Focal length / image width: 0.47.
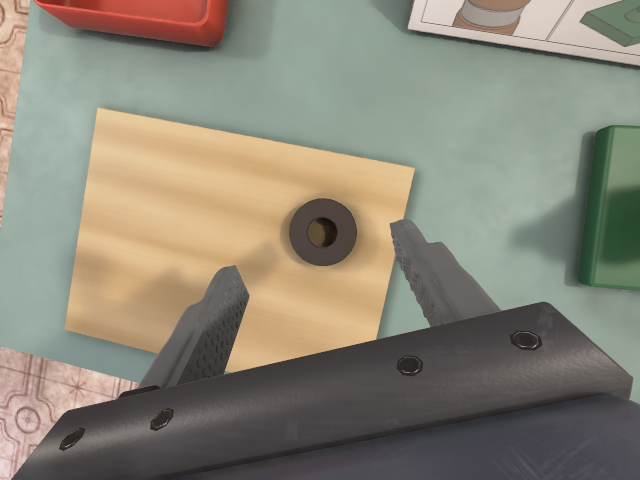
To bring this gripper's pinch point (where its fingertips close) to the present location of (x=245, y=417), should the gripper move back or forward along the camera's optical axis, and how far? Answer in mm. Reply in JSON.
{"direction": "back", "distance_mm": 98}

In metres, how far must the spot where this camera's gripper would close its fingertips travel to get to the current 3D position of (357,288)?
0.134

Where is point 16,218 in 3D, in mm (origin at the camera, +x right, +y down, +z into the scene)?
(-308, -22, 318)

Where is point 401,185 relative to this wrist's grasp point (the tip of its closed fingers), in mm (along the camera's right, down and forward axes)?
(73, -58, 116)

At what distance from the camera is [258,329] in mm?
292

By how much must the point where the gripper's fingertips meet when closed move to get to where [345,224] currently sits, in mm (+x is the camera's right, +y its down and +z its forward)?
(23, -23, 105)

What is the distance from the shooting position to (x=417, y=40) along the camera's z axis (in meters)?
0.271

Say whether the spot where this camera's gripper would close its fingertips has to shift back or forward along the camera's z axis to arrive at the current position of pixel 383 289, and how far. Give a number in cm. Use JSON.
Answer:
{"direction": "forward", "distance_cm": 12.3}

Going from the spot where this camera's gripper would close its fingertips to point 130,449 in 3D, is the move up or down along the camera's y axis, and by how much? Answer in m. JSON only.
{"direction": "down", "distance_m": 0.029}

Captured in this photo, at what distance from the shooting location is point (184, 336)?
11.0 cm

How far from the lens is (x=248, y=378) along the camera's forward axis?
2.61 inches

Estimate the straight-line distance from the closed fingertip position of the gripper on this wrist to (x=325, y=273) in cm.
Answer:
12.9

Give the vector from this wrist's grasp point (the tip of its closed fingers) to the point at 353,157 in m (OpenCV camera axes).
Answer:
(0.031, -0.083, 0.119)

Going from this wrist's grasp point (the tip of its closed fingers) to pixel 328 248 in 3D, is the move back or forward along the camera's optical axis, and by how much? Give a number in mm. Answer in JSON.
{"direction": "forward", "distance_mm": 107}

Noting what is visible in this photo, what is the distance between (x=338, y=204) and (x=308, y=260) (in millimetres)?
53

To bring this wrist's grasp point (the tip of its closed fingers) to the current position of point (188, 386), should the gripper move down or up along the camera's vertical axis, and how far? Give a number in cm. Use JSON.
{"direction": "down", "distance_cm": 2.2}

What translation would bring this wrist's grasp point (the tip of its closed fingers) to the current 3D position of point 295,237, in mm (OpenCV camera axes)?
(-19, -13, 109)

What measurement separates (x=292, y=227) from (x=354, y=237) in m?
0.053

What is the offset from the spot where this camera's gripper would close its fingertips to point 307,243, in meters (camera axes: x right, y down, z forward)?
(-0.009, -0.008, 0.109)

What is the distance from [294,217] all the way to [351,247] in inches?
2.13
